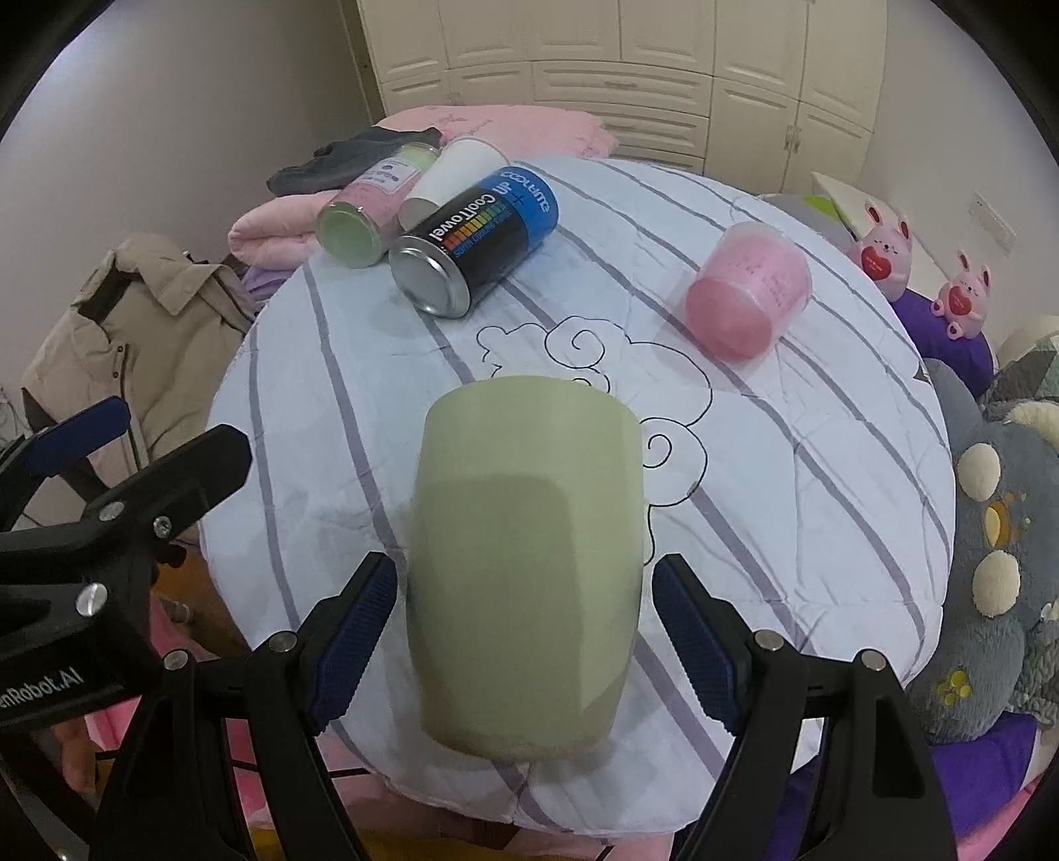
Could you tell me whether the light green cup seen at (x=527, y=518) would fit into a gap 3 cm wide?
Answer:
no
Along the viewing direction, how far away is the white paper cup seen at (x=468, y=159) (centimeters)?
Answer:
approximately 26.0 cm
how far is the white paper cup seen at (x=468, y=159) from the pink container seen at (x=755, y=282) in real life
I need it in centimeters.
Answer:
approximately 23.5 cm
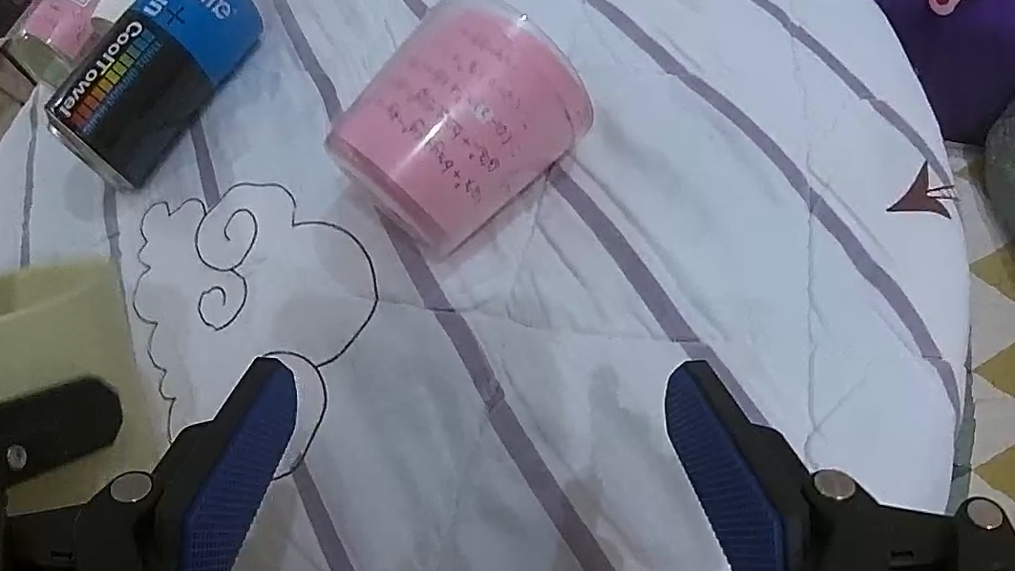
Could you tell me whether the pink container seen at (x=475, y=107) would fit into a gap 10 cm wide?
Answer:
yes
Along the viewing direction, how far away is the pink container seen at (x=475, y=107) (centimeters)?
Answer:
approximately 17.0 cm
